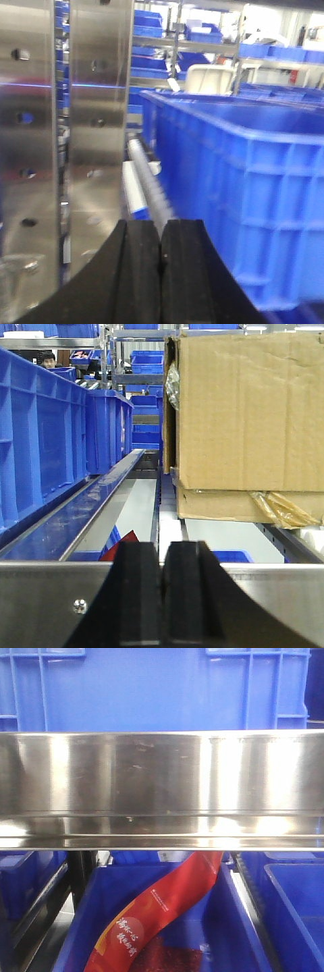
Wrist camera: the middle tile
<question>Estimate depth: the steel crossbar at pixel (26,601).
A: 0.180m B: 0.089m C: 0.044m D: 0.364m</question>
<answer>A: 0.180m</answer>
<question>What distance is the point at (270,414) from the camera at?
A: 0.685m B: 1.425m C: 0.329m</question>
<answer>C: 0.329m</answer>
<question>In this picture, how far from the camera is the cardboard box at pixel (269,412)?
A: 0.631m B: 0.329m</question>
<answer>B: 0.329m</answer>
